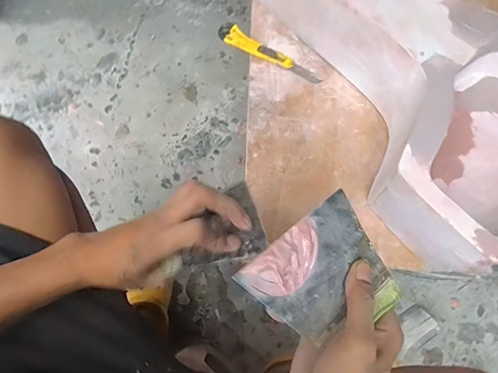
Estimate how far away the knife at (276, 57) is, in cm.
61.2
